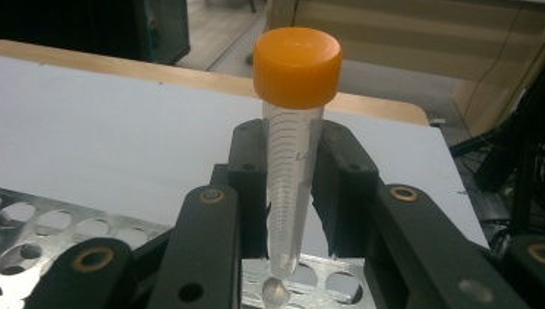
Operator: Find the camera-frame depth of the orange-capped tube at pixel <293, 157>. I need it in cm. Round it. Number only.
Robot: 8
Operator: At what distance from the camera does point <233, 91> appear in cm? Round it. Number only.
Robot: 51
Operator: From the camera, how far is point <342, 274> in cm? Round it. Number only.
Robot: 17
